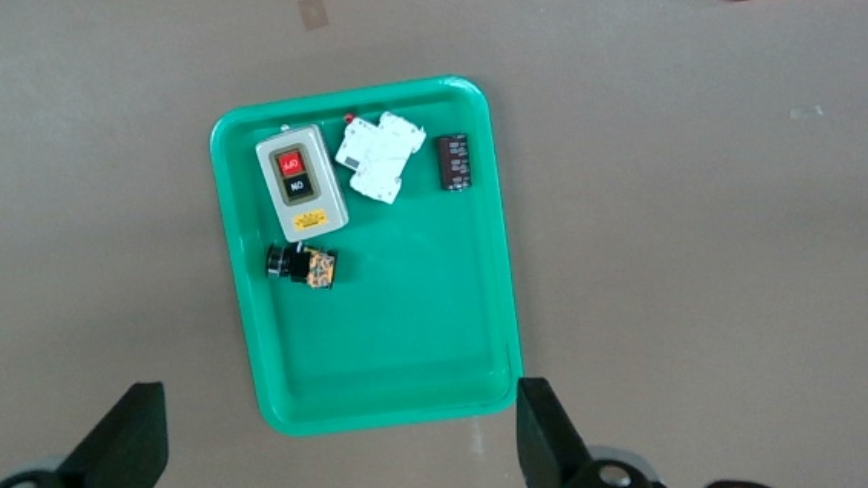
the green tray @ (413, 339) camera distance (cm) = 60.2
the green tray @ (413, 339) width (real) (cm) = 26.0
